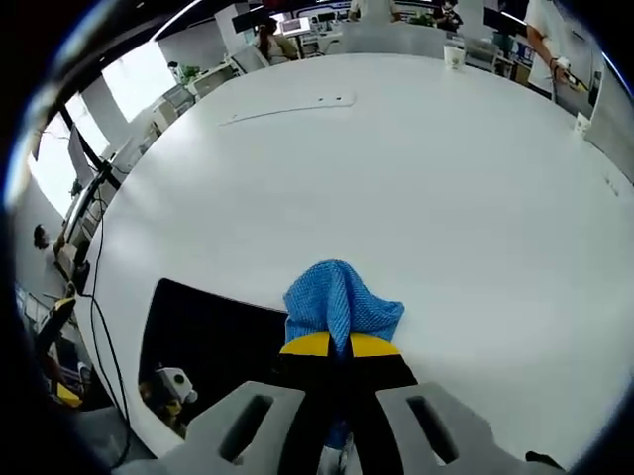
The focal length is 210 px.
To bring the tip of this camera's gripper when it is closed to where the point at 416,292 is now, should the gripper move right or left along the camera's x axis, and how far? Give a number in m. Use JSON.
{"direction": "right", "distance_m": 0.053}

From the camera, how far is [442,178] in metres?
0.191

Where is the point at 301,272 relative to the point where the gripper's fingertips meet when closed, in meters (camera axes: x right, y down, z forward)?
(-0.032, -0.030, 0.035)

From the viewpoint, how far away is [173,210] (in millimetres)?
244

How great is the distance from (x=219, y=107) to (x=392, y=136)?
0.547m

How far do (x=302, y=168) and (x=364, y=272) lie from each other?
14.3 centimetres

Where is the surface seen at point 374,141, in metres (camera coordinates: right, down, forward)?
(0.059, -0.127, 0.238)

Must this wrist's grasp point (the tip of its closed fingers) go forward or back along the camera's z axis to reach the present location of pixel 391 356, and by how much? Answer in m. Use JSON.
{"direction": "back", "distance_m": 0.048}

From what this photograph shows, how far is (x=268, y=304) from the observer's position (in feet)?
0.498

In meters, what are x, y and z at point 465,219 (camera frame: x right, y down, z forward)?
(0.127, -0.020, 0.163)

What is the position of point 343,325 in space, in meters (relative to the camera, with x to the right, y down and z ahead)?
(0.008, 0.043, 0.101)

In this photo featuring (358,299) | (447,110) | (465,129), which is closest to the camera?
(358,299)

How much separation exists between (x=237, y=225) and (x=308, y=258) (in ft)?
0.298

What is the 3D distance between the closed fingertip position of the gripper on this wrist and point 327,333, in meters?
0.031

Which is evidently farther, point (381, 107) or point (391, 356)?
point (381, 107)

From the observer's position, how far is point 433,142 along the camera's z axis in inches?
8.86

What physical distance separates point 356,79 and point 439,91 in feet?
0.654

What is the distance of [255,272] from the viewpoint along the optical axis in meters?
0.170

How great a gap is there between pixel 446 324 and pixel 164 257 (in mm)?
300

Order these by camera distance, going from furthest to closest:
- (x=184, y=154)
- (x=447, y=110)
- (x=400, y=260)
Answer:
(x=184, y=154) > (x=447, y=110) > (x=400, y=260)

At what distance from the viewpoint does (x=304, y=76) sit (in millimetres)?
469

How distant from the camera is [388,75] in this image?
0.393 m

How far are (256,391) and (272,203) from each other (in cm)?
18.2

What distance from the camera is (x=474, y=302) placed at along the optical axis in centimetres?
12.6

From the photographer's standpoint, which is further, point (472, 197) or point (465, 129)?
point (465, 129)

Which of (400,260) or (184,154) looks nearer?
(400,260)

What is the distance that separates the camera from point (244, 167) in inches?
10.01
